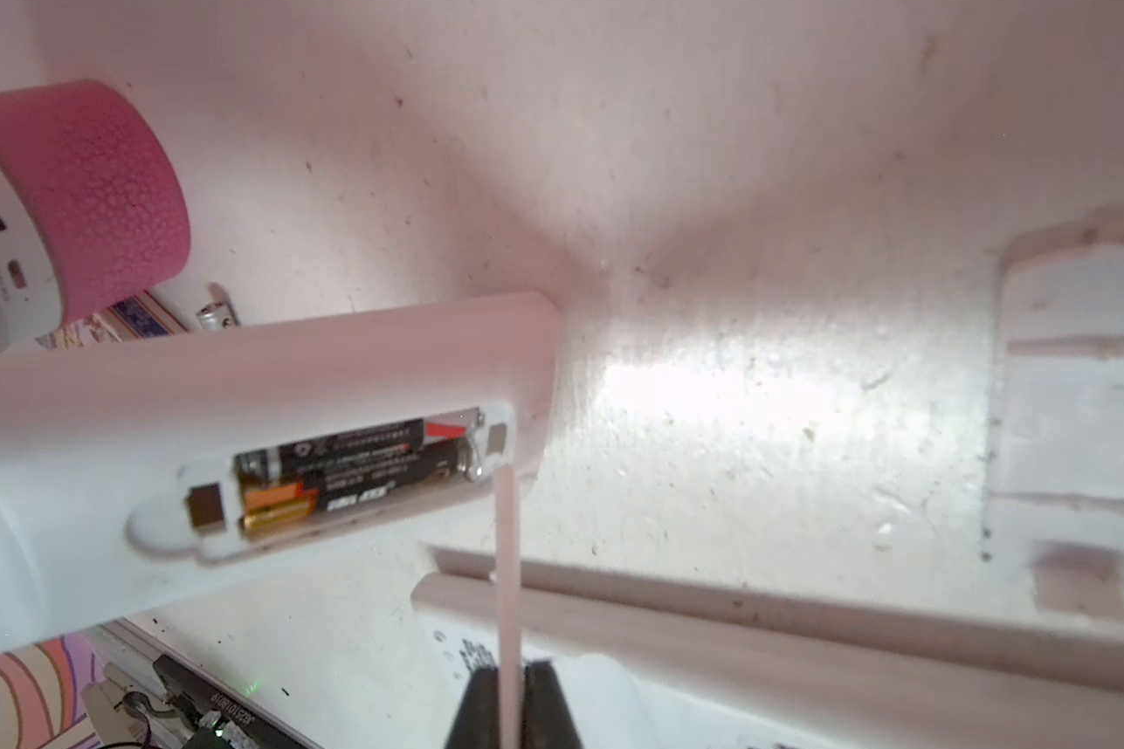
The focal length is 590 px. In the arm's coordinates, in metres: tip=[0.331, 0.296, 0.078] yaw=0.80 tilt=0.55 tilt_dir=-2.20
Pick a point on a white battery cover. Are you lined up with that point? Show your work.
White battery cover: pixel (1112, 384)
Where the gripper would land: (638, 466)
Gap right in the picture: about 0.069 m
Gap up in the picture: about 0.044 m
Picture right, in the arm's axes = (cos(yaw), sin(yaw)) = (cos(0.80), sin(0.80)) = (0.697, 0.717)
Picture up, in the arm's axes = (-sin(yaw), cos(yaw)) = (-0.717, 0.697)
Move = gap right * picture right + gap up * picture up = 0.069 * (0.697, 0.717) + 0.044 * (-0.717, 0.697) = (0.017, 0.080) m
Target = tip + move = (0.331, 0.296) + (0.017, 0.080) = (0.348, 0.376) m
Distance to move = sqrt(0.017^2 + 0.080^2) = 0.082 m
Lined up (within 0.02 m)? 0.082 >= 0.02, so no
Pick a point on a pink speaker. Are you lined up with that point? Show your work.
Pink speaker: pixel (22, 212)
Where the gripper would land: (638, 466)
Gap right in the picture: about -0.151 m
Gap up in the picture: about 0.045 m
Picture right, in the arm's axes = (cos(yaw), sin(yaw)) = (cos(0.80), sin(0.80)) = (0.697, 0.717)
Picture up, in the arm's axes = (-sin(yaw), cos(yaw)) = (-0.717, 0.697)
Move = gap right * picture right + gap up * picture up = -0.151 * (0.697, 0.717) + 0.045 * (-0.717, 0.697) = (-0.138, -0.077) m
Target = tip + move = (0.331, 0.296) + (-0.138, -0.077) = (0.193, 0.219) m
Distance to move = sqrt((-0.138)^2 + (-0.077)^2) = 0.158 m
Lined up (within 0.02 m)? 0.158 >= 0.02, so no
